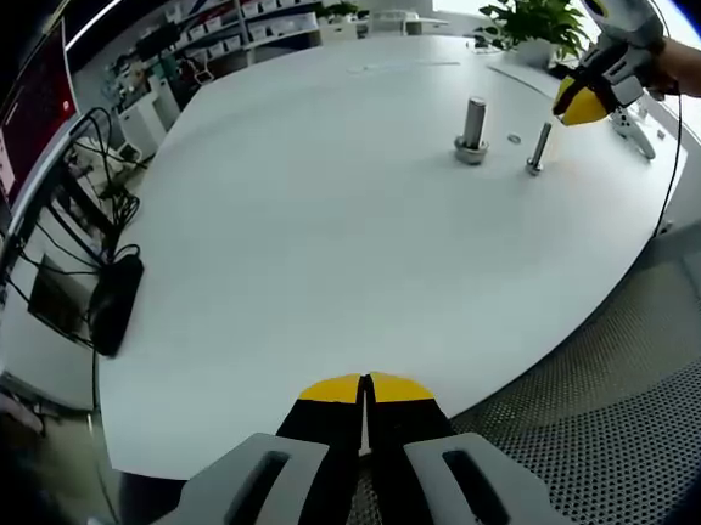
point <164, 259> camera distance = 21.6 cm
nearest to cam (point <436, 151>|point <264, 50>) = point <436, 151>
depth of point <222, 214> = 23.5 cm
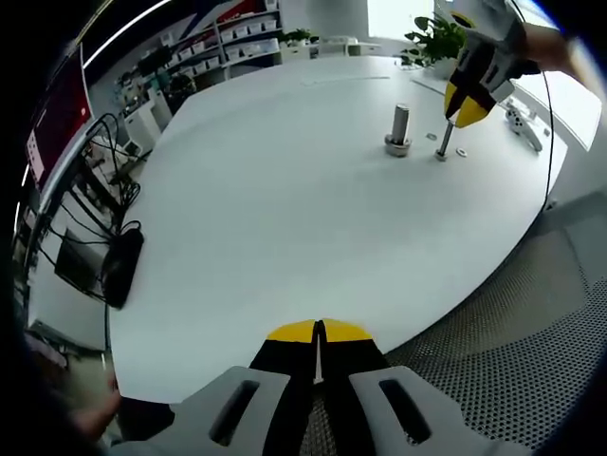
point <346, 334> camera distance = 8.5 cm
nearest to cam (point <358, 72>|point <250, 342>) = point <250, 342>
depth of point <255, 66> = 325.4 cm
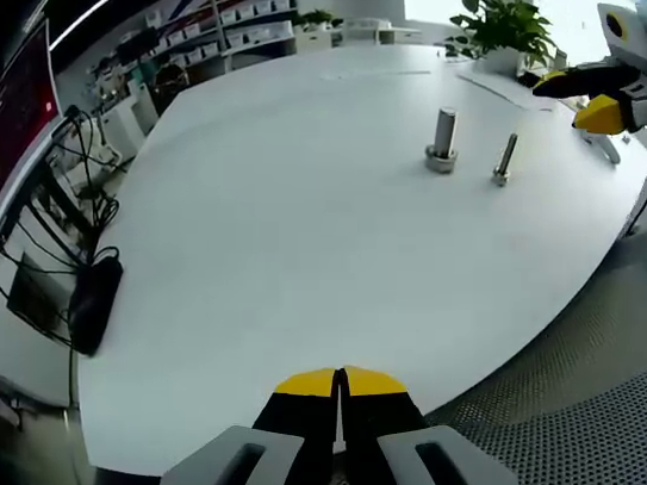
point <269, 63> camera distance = 79.5 cm
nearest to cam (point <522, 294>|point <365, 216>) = point <522, 294>
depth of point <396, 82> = 45.4 cm
